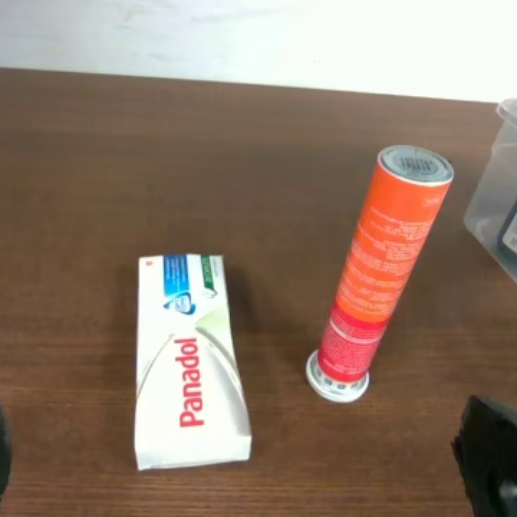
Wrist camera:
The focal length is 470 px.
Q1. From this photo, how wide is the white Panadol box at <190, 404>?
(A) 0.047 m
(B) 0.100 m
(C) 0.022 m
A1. A

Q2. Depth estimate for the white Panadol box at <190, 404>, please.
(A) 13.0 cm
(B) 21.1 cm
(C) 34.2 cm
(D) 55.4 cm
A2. B

